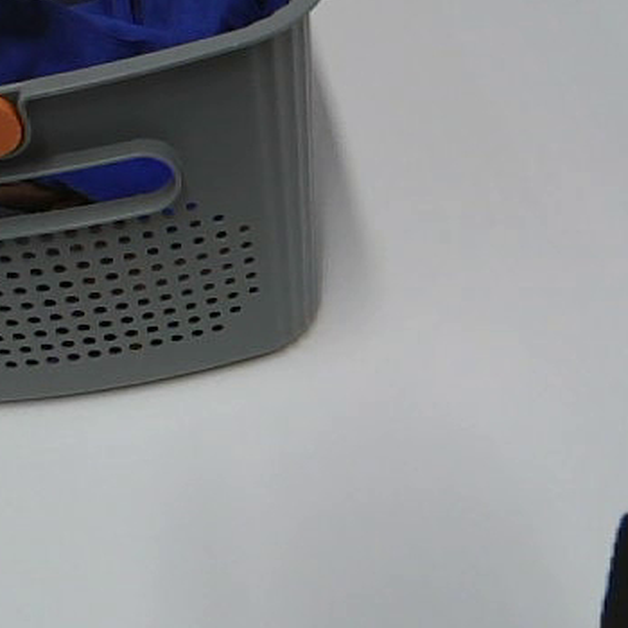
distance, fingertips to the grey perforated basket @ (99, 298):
295 mm.
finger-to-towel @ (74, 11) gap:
441 mm.
